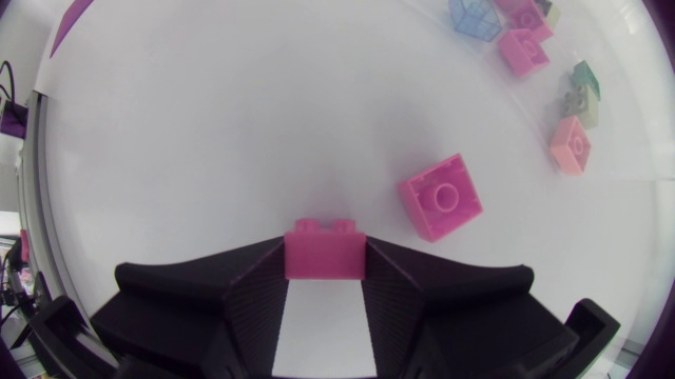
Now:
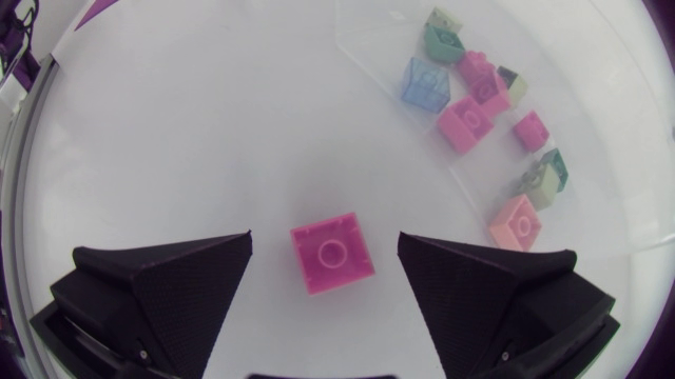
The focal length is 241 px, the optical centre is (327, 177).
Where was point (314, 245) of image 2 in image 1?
[429, 192]
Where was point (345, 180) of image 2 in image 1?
[429, 119]
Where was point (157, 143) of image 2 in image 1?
[205, 128]
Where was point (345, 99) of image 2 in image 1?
[401, 35]
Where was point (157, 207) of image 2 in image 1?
[233, 198]
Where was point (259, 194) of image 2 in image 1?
[350, 151]
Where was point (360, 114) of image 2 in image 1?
[421, 49]
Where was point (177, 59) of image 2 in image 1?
[190, 32]
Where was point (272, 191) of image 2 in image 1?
[362, 145]
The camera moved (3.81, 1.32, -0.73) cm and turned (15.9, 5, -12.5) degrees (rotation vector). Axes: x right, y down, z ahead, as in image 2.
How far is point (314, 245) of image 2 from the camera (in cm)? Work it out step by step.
In image 1: (429, 192)
Lens distortion: small
With the camera's turn undone = (429, 192) rotated by (-15.9, -5, 12.5) degrees = (398, 281)
Parallax in x = 398 - 314 = 84 px
Pixels from centre = 398 - 327 = 71 px
Depth = (focal length × move right - pixels from centre × move ahead) / parallax = (241 × 3.81 - 71 × (-0.73)) / 84 = (918.21 - (-51.83)) / 84 = 970.04 / 84 = 11.5 cm
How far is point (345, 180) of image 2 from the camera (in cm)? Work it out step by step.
In image 1: (429, 119)
Lens distortion: too large to triangulate
Depth by eye ≈ 14.1 cm
